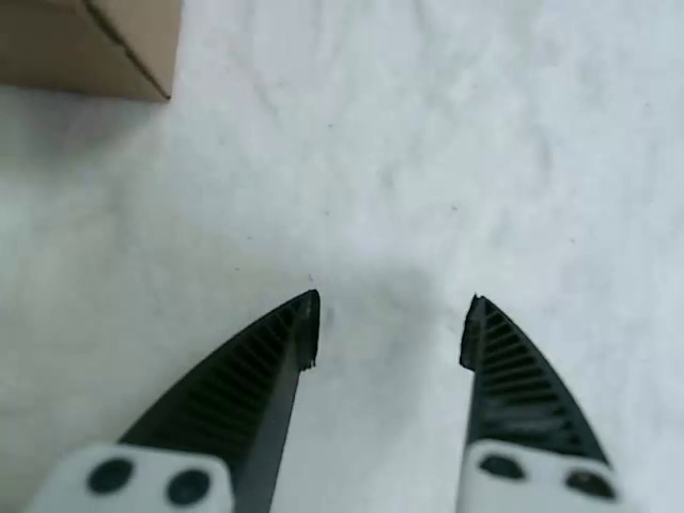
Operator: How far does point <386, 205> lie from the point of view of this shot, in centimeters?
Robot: I'd say 18 cm.
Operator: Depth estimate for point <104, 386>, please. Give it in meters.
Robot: The camera is 0.16 m from point <104, 386>.
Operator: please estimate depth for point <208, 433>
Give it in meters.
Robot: Maybe 0.09 m.
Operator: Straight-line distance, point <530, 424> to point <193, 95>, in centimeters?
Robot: Roughly 15 cm.
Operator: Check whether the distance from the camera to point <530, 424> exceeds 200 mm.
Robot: no
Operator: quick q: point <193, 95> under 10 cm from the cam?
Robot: no
